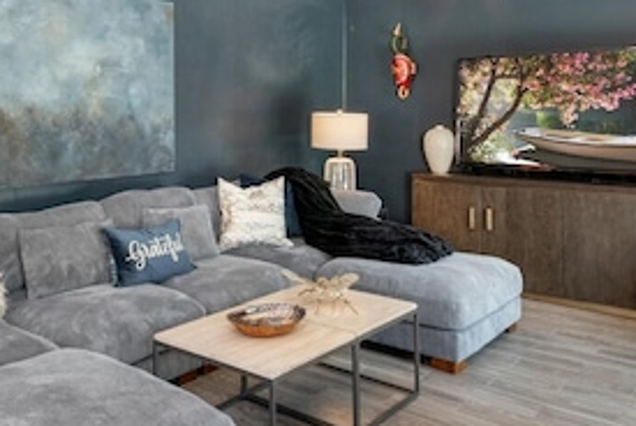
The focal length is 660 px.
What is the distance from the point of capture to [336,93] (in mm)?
6285

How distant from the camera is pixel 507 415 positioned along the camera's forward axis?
128 inches

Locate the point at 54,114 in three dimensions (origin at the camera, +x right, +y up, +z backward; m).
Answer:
(-1.49, 0.55, -3.48)

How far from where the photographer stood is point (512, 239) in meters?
5.29

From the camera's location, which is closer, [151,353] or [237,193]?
[151,353]

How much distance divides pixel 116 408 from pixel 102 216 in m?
1.82

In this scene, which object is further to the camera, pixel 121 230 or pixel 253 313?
pixel 121 230

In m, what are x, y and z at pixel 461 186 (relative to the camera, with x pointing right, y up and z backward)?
(1.04, 0.23, -5.44)

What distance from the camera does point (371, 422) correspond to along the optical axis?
9.98ft

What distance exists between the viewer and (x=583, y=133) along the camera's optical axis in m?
5.13

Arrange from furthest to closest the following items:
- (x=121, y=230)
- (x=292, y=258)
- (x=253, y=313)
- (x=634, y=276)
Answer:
1. (x=634, y=276)
2. (x=292, y=258)
3. (x=121, y=230)
4. (x=253, y=313)

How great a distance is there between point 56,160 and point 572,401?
2823 mm

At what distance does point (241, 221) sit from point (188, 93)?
39.7 inches

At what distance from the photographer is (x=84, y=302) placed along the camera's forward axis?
2.91 metres

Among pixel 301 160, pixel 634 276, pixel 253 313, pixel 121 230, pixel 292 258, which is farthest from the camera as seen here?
pixel 301 160

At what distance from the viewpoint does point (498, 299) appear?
4018mm

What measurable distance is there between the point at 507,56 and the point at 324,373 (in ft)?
10.1

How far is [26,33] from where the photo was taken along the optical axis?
3.26m

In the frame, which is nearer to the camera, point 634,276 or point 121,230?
point 121,230

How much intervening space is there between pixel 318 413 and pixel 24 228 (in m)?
1.63

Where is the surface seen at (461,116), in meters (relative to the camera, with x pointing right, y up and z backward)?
(1.11, 0.81, -5.68)

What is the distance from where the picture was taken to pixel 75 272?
3136 millimetres

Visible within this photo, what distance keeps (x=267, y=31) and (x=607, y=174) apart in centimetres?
265
